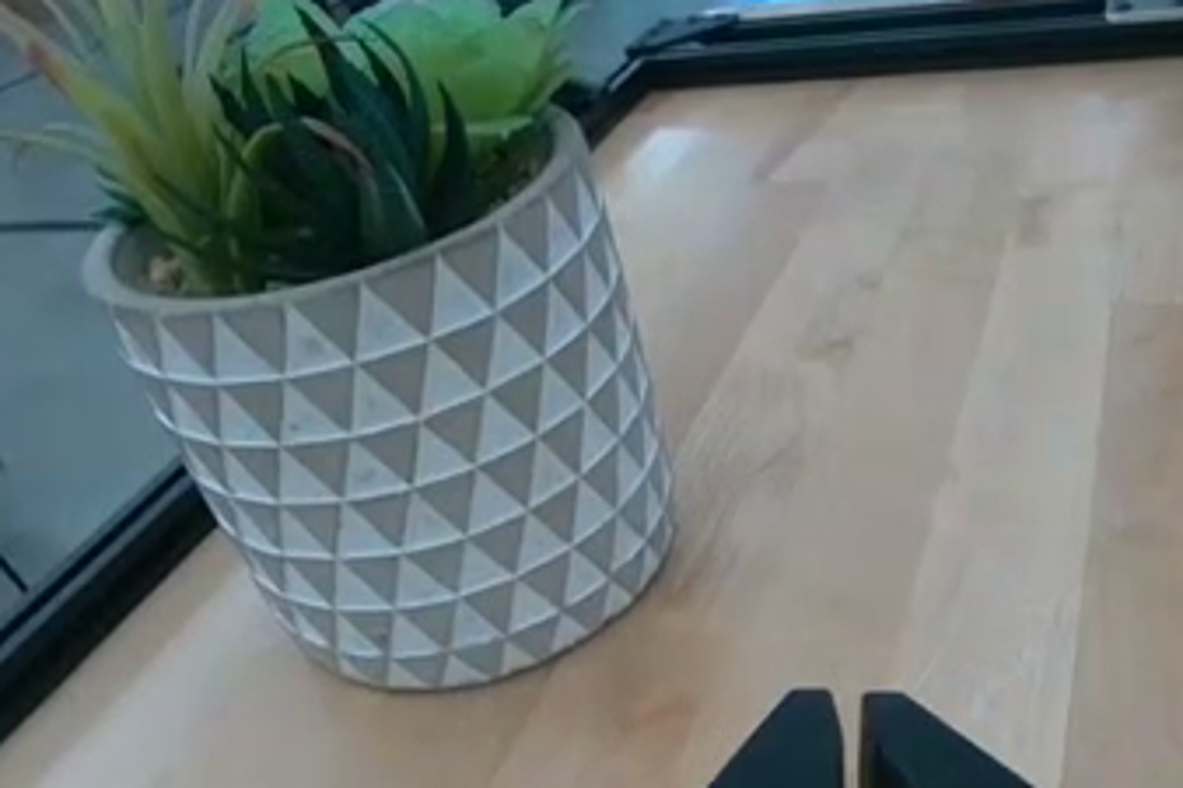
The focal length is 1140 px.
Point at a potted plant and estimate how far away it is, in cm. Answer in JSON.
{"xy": [358, 278], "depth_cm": 25.1}
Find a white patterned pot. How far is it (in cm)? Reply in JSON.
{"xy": [404, 404], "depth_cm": 27.1}
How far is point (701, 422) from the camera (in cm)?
42.1
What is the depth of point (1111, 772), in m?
0.272
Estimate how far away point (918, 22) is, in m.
0.718
